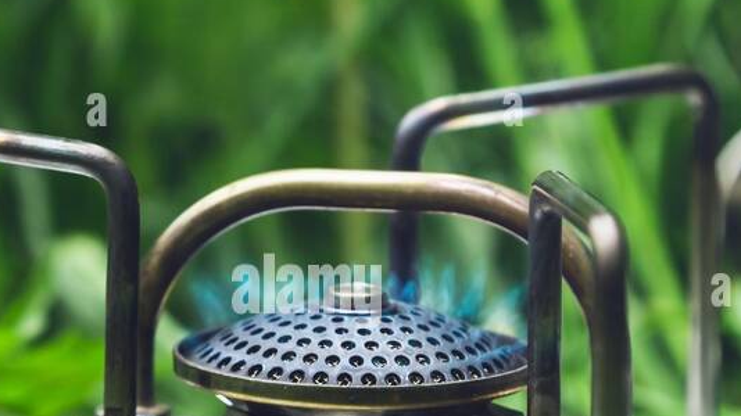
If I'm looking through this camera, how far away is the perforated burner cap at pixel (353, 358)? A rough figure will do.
18 inches
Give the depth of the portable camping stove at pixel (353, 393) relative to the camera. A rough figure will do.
18 inches
